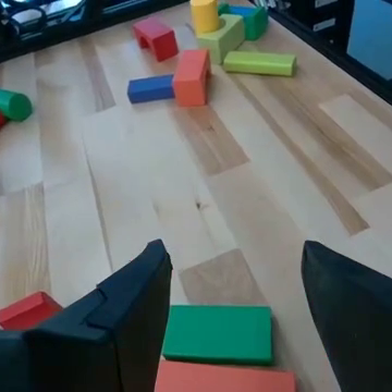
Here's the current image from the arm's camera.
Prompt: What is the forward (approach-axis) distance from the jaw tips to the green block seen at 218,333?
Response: About 62 millimeters.

